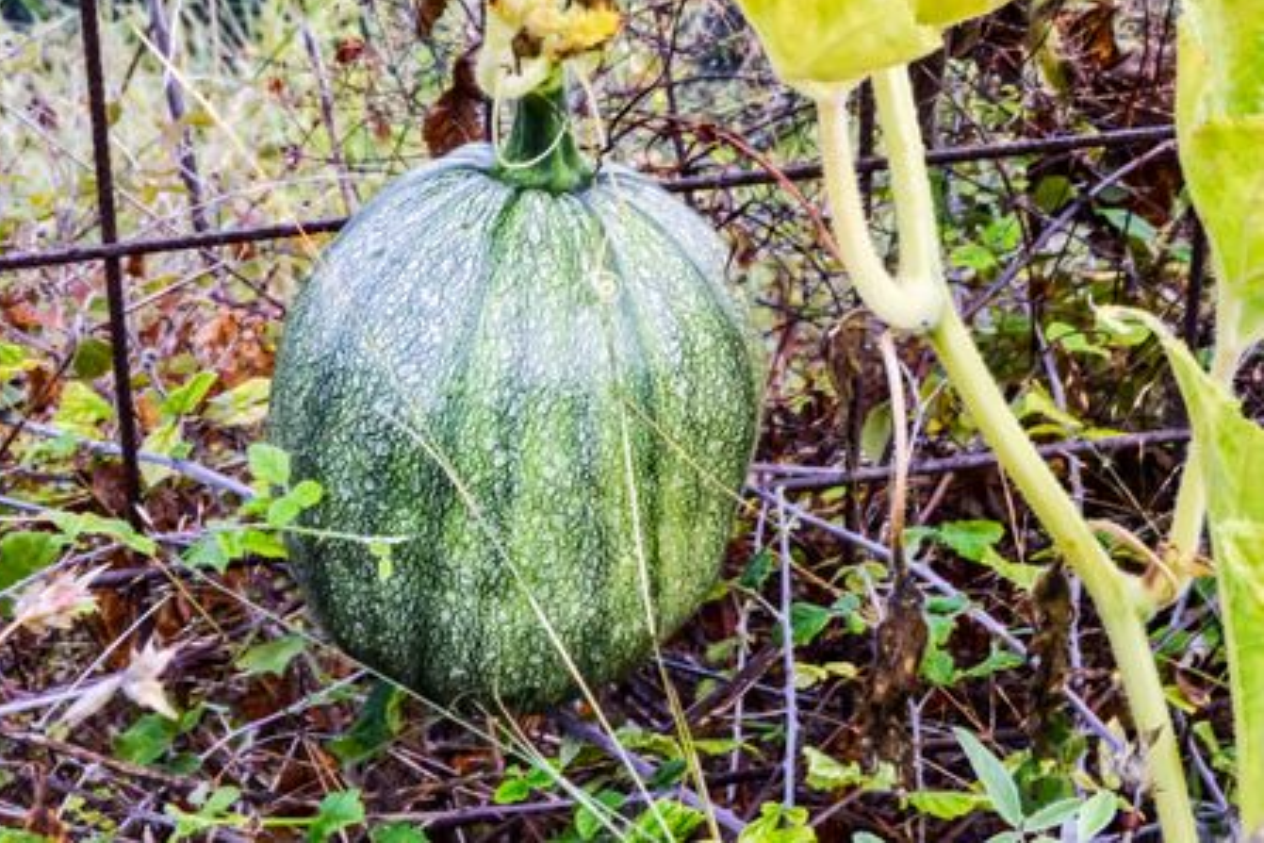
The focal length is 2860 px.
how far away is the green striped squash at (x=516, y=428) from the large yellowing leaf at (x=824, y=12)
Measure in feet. 0.8 ft.
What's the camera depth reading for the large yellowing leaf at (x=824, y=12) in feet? 3.5 ft.
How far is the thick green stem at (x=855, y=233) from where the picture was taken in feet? 3.7 ft.
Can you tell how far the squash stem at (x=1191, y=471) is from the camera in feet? 3.7 ft.
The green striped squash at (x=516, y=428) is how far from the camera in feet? 4.0 ft.
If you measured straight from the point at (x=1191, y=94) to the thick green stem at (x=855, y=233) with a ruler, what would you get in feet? 0.5 ft.
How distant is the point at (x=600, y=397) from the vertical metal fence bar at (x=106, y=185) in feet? 0.9 ft.
